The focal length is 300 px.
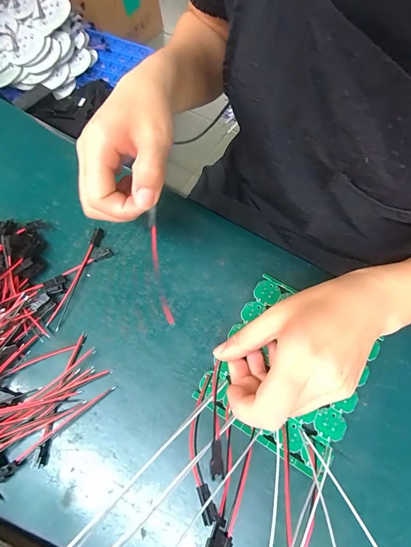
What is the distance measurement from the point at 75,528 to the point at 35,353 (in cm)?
13.2

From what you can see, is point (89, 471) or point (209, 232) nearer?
point (89, 471)

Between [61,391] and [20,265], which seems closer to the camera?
[61,391]

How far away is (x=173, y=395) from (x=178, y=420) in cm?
1.9

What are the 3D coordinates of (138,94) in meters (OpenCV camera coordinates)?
(-0.048, -0.127, 0.213)

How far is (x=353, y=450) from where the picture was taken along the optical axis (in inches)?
8.79

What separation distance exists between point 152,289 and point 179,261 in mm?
36

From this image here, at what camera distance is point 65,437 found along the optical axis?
0.237m

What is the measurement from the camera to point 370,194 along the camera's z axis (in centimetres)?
25.0

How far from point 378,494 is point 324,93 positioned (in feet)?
0.942

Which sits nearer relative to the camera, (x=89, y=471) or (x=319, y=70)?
(x=319, y=70)

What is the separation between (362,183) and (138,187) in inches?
7.15

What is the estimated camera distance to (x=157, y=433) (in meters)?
0.236

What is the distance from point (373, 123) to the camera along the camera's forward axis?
7.94 inches

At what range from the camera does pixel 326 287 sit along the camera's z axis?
0.215m

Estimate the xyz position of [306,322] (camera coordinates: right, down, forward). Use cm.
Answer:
(6.4, 3.1, 19.1)

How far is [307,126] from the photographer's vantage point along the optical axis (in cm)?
24.5

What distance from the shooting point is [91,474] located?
22.6cm

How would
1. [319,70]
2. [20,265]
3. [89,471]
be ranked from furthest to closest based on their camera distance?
[20,265] → [89,471] → [319,70]

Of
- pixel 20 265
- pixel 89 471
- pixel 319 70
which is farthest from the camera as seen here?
pixel 20 265

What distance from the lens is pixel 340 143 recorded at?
236 mm

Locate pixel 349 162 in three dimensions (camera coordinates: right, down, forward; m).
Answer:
(0.116, -0.090, 0.243)

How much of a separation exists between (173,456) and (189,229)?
19.5 cm
